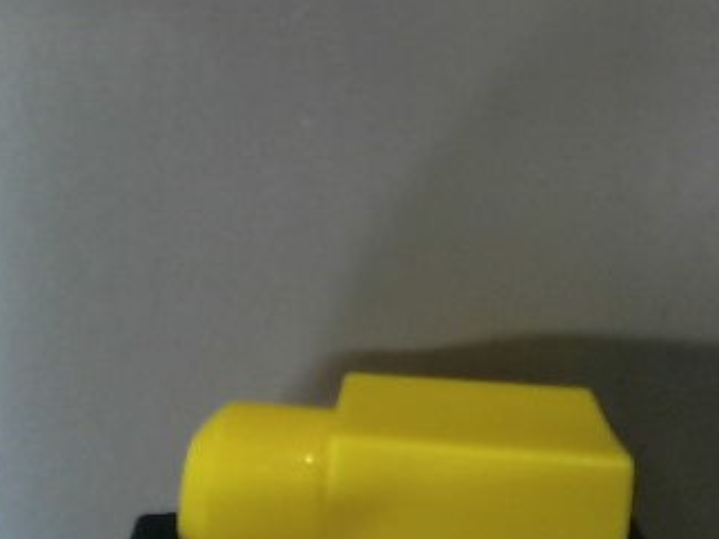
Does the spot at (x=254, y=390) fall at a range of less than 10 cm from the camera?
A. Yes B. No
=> B
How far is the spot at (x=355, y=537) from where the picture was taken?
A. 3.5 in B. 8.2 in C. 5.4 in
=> C
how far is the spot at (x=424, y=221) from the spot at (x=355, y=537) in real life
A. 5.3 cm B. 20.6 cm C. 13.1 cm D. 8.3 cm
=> A
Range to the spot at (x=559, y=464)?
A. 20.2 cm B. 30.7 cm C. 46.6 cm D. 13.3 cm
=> D
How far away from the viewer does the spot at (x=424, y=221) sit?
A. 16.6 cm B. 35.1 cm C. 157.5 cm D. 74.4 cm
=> A
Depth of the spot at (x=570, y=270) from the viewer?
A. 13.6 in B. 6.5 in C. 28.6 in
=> B
